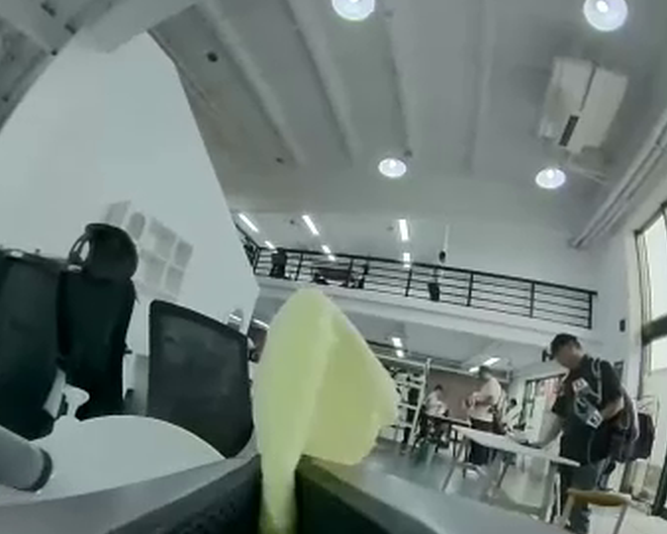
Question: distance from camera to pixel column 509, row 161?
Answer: Roughly 5.446 meters.

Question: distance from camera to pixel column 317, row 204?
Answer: Roughly 6.881 meters.

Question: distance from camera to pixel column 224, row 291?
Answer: Roughly 3.930 meters.

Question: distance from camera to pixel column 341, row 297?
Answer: Roughly 6.177 meters.

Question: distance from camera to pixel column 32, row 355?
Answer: Roughly 0.801 meters.

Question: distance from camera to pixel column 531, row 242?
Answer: Roughly 5.814 meters.

